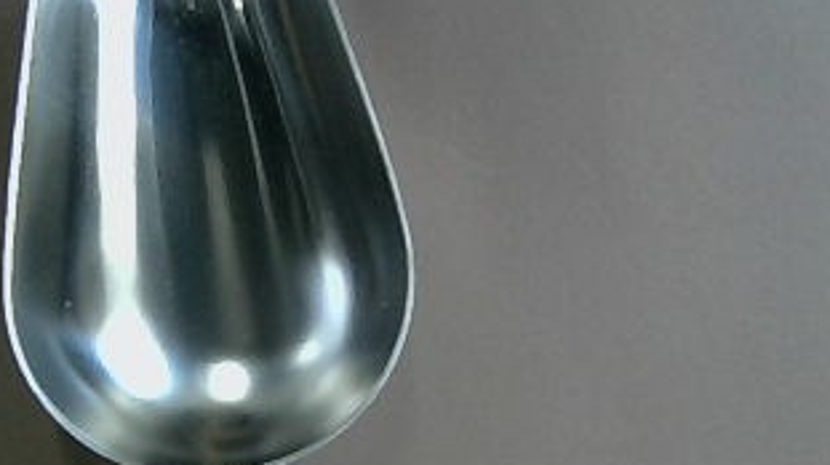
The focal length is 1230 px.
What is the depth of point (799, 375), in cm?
33.6
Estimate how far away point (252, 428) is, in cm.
29.3
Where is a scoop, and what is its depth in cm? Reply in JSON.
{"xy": [209, 289], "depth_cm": 30.8}
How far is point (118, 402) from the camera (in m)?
0.294
